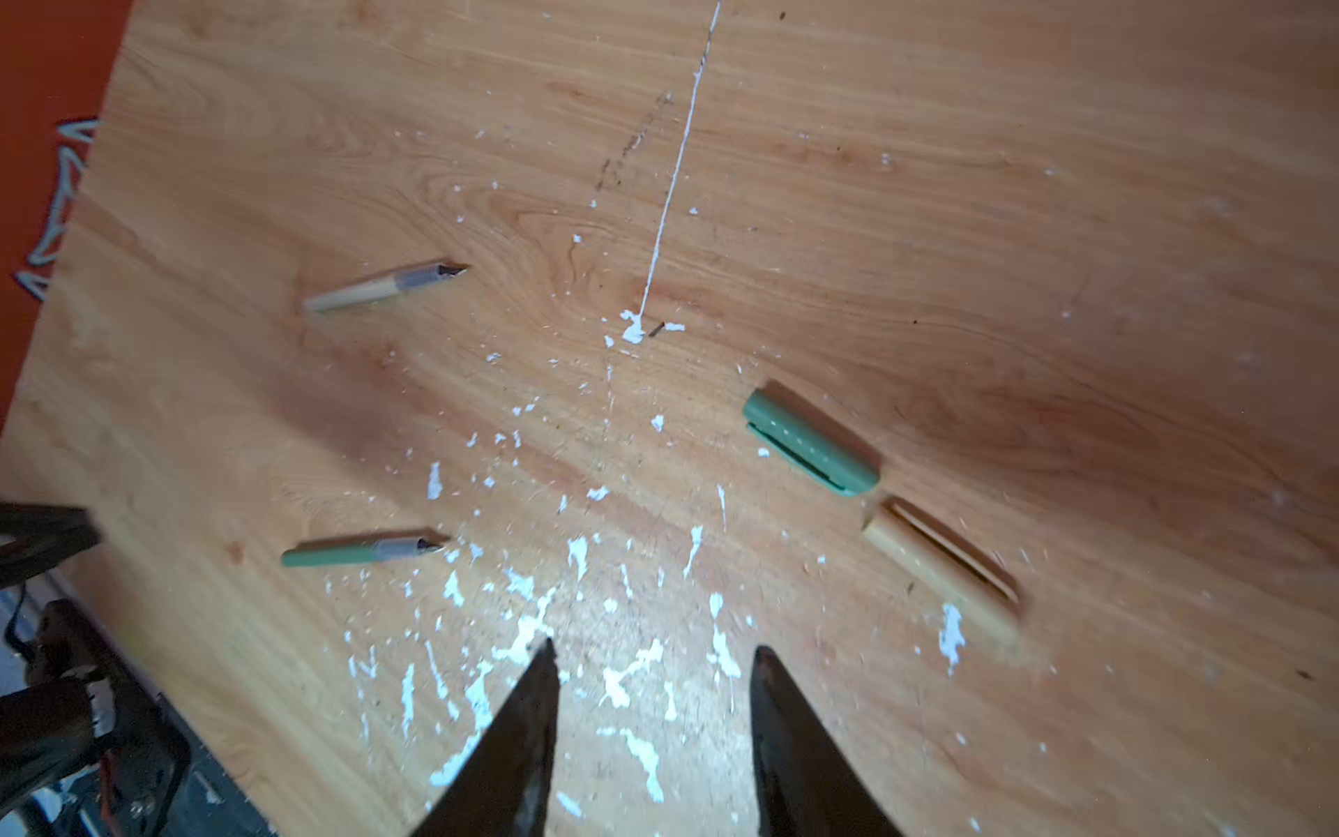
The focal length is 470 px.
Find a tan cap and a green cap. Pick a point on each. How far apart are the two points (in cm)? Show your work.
Tan cap: at (941, 561), depth: about 17.3 cm
Green cap: at (808, 442), depth: about 19.0 cm
Offset in the image plane: about 6.0 cm
Depth offset = 19.0 - 17.3 = 1.7 cm
Straight-line distance = sqrt(offset in the image plane^2 + depth offset^2) = sqrt(6.0^2 + 1.7^2) = 6.2 cm
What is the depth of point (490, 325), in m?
0.260
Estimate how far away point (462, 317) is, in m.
0.267
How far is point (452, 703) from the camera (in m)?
0.250
